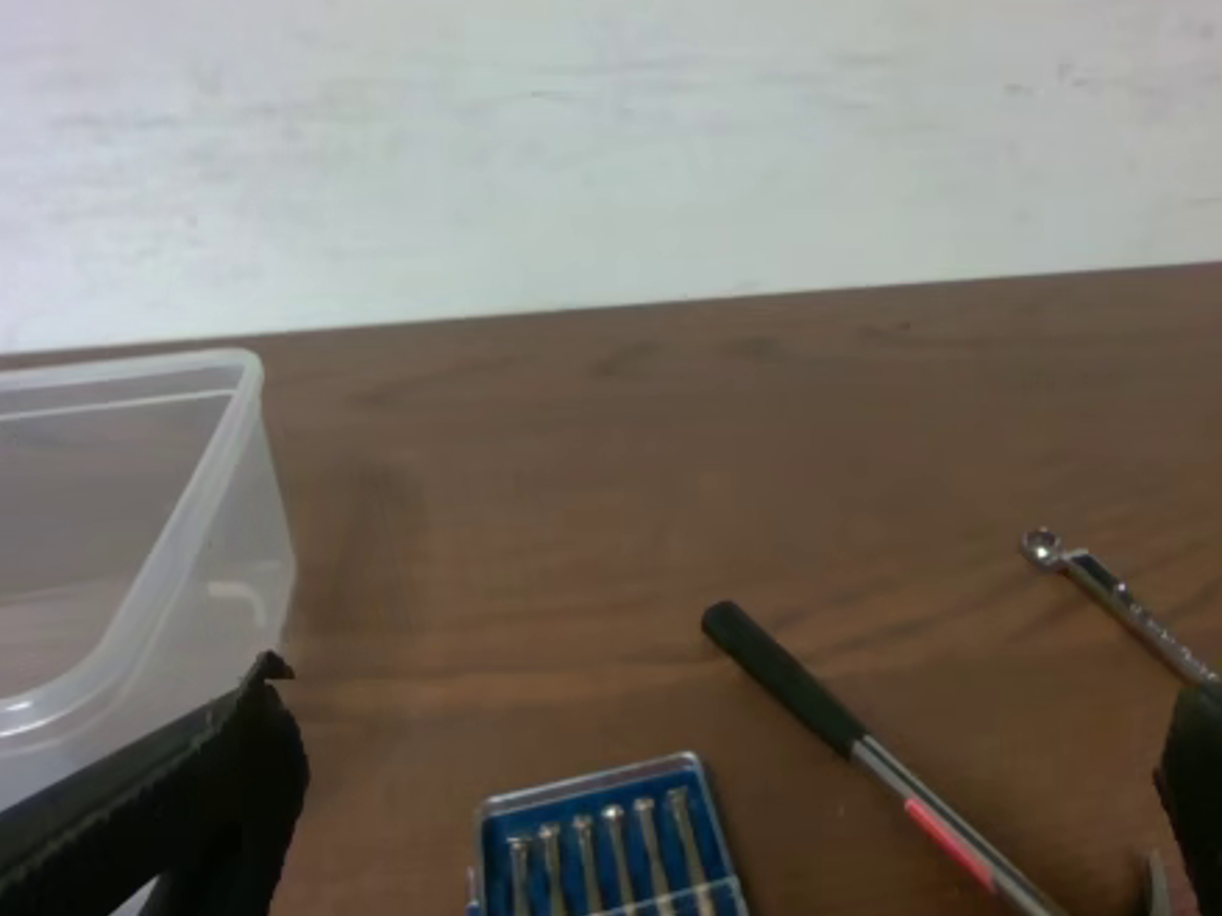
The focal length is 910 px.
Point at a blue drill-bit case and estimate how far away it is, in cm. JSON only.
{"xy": [594, 794], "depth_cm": 28.7}
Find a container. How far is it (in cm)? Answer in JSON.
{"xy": [68, 547], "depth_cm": 35.7}
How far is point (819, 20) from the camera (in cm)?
53.2
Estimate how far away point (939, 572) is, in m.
0.377
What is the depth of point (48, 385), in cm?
32.5
